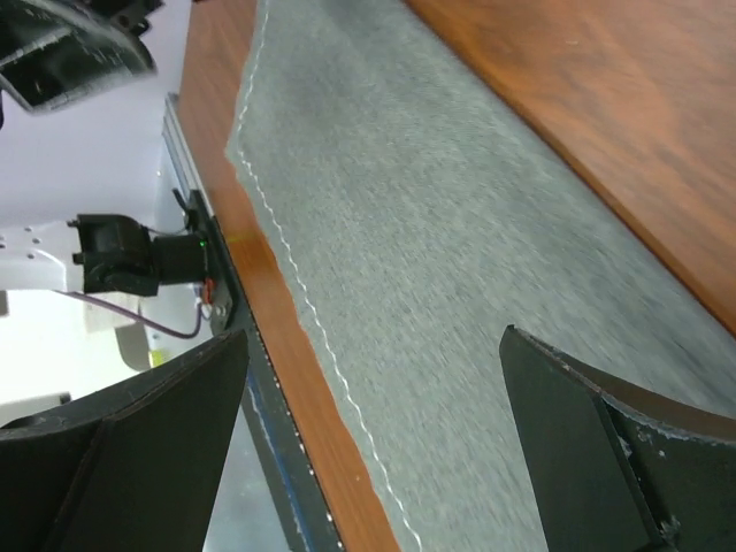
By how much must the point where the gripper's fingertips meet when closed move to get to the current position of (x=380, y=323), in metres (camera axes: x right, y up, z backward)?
(0.003, -0.010, -0.158)

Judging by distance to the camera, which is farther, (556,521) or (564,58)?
(564,58)

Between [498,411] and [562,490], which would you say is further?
[498,411]

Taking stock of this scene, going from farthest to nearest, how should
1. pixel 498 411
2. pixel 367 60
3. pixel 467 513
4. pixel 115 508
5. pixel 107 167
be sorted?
pixel 107 167, pixel 367 60, pixel 467 513, pixel 498 411, pixel 115 508

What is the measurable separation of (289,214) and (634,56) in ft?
0.97

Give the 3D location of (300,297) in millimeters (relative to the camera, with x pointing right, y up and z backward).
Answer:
(-67, -12, -399)

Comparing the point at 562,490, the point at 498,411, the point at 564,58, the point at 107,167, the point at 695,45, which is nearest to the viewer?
the point at 562,490

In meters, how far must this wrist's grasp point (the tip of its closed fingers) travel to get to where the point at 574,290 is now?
0.10

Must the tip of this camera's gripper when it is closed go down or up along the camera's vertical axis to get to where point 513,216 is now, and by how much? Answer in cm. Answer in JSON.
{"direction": "up", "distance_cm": 4.9}

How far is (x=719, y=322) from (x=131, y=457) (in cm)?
17.6

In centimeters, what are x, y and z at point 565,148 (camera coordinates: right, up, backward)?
(7.9, 5.7, -18.9)

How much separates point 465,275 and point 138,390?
0.590 ft

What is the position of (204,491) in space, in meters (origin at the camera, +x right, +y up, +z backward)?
(-0.043, -0.052, -0.112)

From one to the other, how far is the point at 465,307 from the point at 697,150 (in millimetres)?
125

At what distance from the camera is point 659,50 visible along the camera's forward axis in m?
0.16

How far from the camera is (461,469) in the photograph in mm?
257

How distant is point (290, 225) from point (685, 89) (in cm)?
31.0

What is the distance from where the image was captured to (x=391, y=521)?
1.053 feet

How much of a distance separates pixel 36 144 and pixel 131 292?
33.4 cm

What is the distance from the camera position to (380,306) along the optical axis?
12.02 inches

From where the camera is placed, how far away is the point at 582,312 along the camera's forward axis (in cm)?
19.0

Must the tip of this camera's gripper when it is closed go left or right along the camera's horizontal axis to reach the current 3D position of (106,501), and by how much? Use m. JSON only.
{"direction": "left", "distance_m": 0.042}

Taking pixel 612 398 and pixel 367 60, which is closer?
pixel 612 398

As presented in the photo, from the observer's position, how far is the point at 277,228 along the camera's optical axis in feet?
1.38

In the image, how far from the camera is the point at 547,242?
20.0cm

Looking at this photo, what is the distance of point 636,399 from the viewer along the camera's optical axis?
0.288ft

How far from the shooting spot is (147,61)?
183 mm
